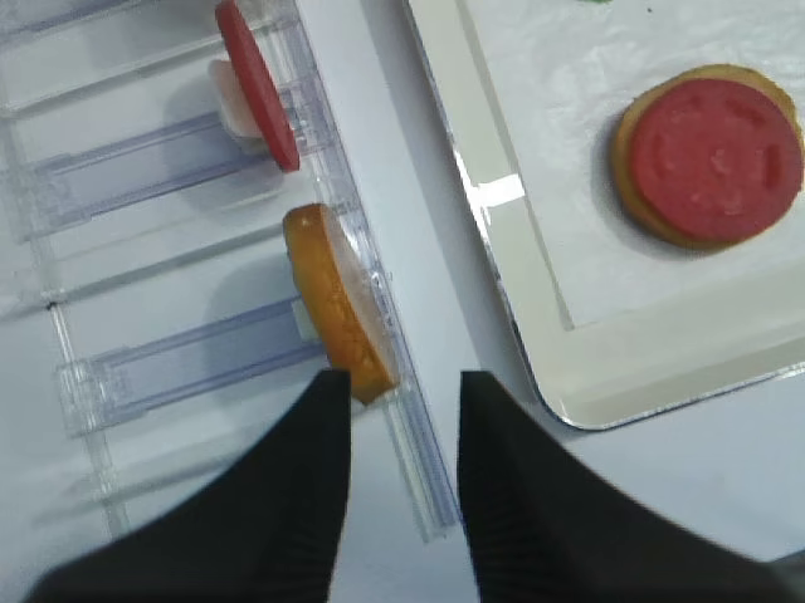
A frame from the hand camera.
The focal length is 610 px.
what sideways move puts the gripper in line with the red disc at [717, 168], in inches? 6.2 inches right
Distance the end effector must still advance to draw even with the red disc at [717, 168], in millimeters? 202 millimeters
